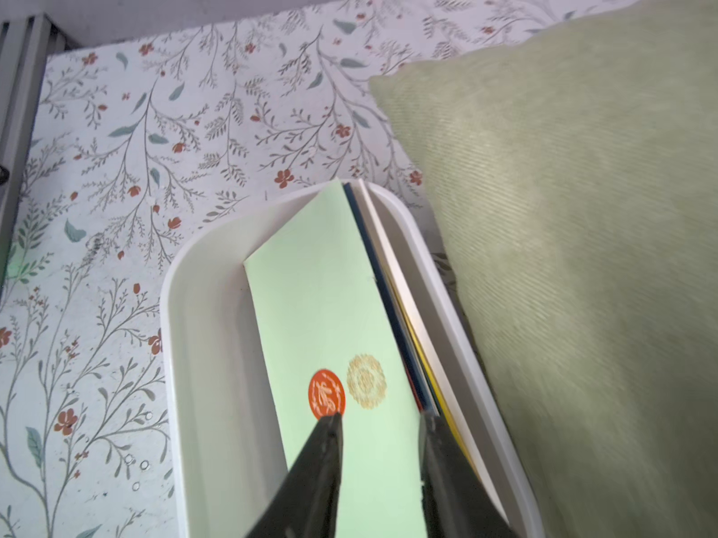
The green envelope at [325, 303] or point [577, 139], which one's closer? Point [577, 139]
Does the camera see the green pillow at [628, 233] from a shorter distance than the white storage box at [171, 326]? Yes
Which is the more distant of point [697, 255] and point [242, 111]? Point [242, 111]
